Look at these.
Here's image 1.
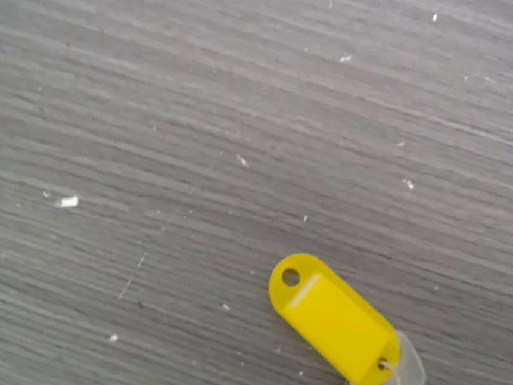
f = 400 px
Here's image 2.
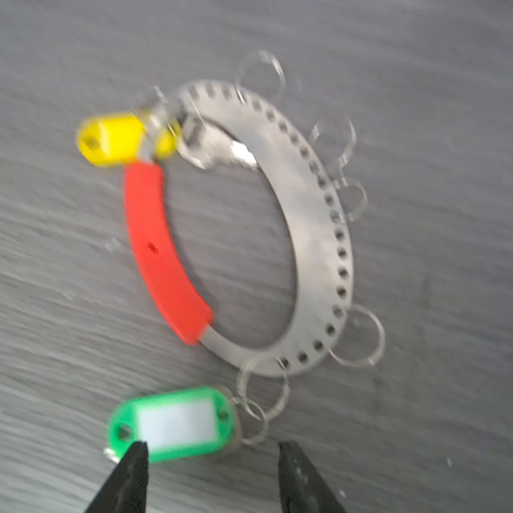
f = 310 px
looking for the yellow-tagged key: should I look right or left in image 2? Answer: Left
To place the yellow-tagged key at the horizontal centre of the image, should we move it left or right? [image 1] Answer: Left
